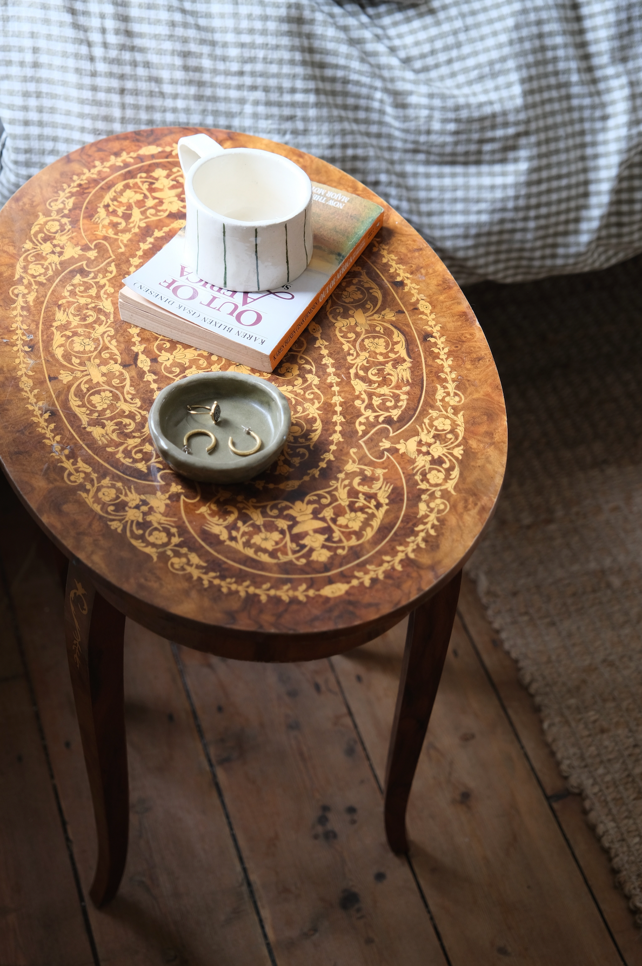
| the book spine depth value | 93.3 cm |
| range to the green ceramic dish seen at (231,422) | 84.7 cm |
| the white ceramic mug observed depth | 94.3 cm |
